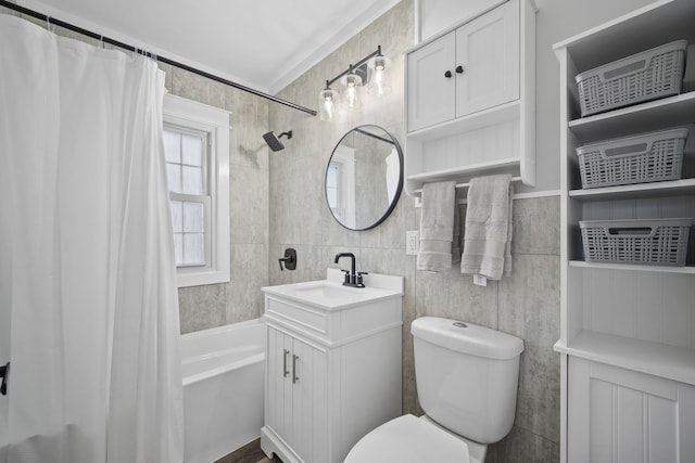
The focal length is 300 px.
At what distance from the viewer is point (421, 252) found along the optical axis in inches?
52.7

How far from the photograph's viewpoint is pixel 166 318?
1494 mm

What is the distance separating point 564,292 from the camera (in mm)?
921

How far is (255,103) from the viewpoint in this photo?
2.74 m

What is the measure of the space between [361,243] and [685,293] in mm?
1348

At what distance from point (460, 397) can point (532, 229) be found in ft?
2.36

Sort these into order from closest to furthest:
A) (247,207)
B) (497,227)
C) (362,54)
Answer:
(497,227)
(362,54)
(247,207)

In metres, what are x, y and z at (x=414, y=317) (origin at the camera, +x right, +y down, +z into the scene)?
(0.35, 0.45, 1.57)

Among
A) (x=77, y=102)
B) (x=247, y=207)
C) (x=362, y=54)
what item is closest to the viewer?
(x=77, y=102)

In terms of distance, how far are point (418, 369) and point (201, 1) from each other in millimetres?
2352

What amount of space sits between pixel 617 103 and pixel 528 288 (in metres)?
0.69

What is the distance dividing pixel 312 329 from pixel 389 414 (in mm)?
634

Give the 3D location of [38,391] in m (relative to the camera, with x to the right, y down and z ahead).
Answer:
(-1.27, 0.66, 1.22)

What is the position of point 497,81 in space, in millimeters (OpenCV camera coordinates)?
(584, -582, 1158)

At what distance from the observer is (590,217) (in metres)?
1.04

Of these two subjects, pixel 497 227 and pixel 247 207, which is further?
pixel 247 207

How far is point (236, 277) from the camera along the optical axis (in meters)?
2.59

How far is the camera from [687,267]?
2.41 ft

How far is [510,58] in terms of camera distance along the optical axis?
1125 millimetres

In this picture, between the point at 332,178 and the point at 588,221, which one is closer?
the point at 588,221

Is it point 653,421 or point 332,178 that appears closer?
point 653,421

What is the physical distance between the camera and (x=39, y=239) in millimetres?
1254

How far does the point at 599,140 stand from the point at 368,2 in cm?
149
